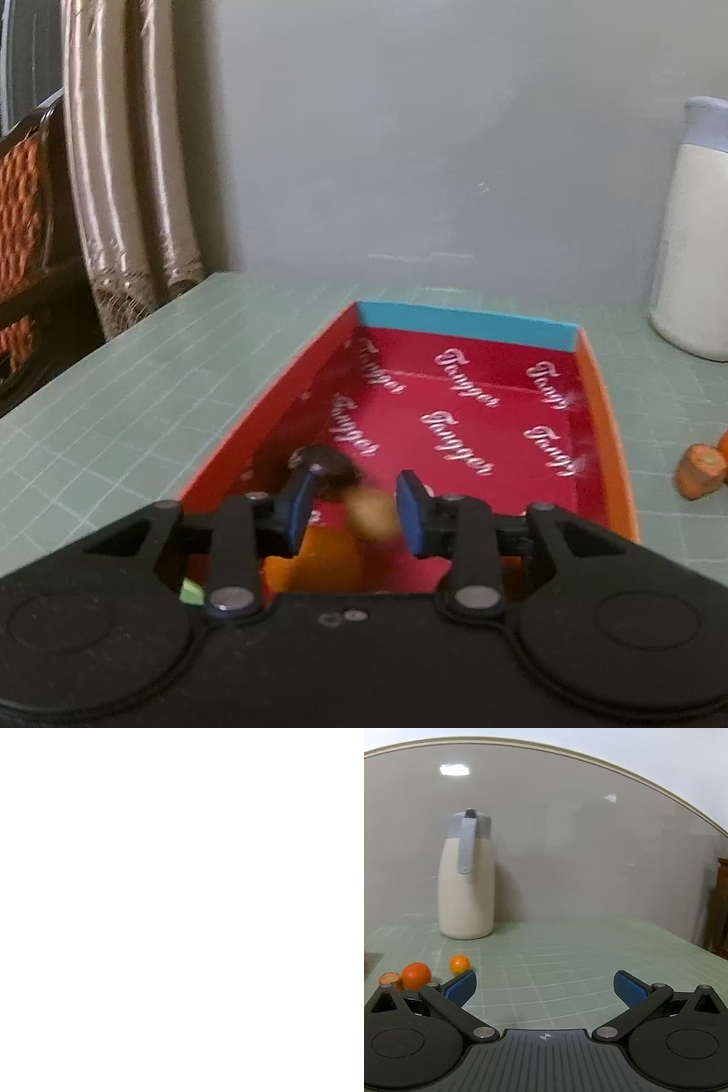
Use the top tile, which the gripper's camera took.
Need the closer of the red box at pixel <465, 325> and the dark fruit at pixel <328, 465> to the camera.

The dark fruit.

Need the closer of the point at <156, 79> and the small brown fruit at pixel <374, 514> to the camera.

The small brown fruit at pixel <374, 514>.

Need the closer of the point at <474, 678> and the point at <429, 136> to the camera.

The point at <474, 678>.

Need the closer of the point at <399, 463> and the point at <321, 149> to the camera.

The point at <399, 463>.

Need the closer of the point at <384, 577> and the point at <315, 238> to the camera.

The point at <384, 577>.

How far is the small brown fruit at pixel <374, 514> to the point at <474, 678>? Round it.

15 centimetres.

